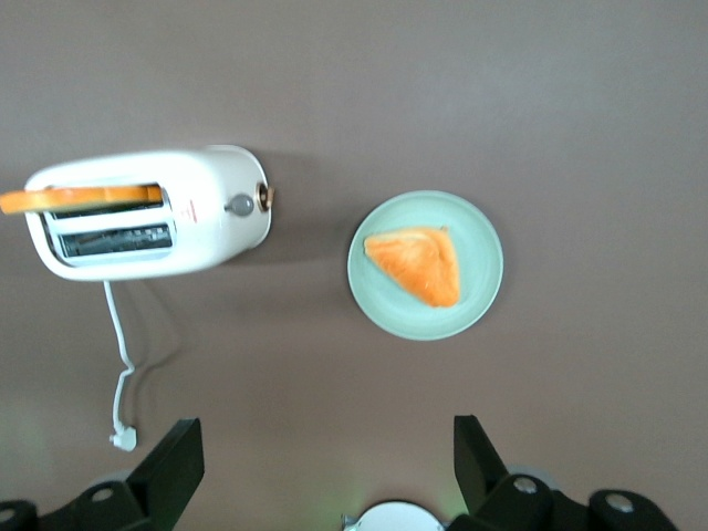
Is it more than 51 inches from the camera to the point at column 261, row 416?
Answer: No.
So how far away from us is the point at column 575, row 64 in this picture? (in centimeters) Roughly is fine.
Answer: ~50 centimeters.
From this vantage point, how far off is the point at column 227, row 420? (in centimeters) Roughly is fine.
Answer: ~68 centimeters.
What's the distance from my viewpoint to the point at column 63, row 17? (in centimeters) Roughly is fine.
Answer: ~55 centimeters.
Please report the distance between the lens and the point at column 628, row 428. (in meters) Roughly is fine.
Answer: ~0.60 meters.
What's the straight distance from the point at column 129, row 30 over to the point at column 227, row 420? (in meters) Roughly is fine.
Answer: ~0.57 meters.
